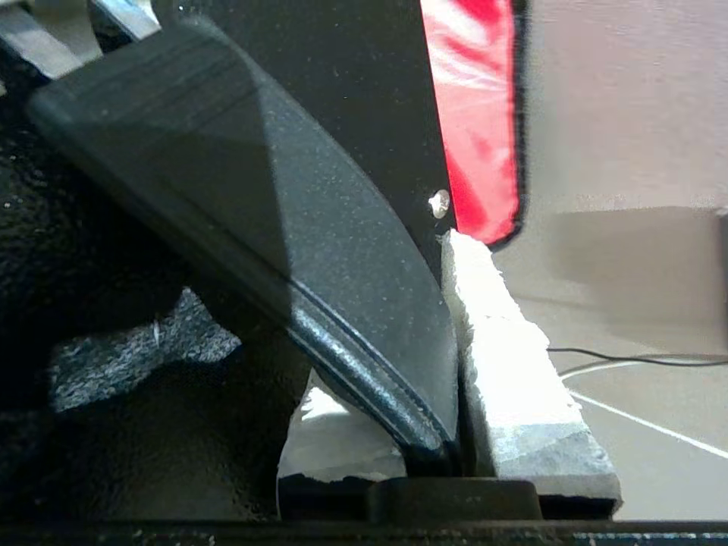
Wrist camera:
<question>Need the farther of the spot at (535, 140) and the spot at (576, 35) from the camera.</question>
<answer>spot at (535, 140)</answer>
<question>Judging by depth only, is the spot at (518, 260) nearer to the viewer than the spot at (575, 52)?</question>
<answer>No</answer>
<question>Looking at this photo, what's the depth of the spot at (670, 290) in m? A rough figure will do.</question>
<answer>0.37</answer>
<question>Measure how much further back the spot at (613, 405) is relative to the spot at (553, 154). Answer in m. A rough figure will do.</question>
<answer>0.26</answer>
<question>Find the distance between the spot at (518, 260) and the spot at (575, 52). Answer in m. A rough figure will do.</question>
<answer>0.23</answer>
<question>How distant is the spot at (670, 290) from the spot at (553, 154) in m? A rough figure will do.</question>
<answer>0.15</answer>
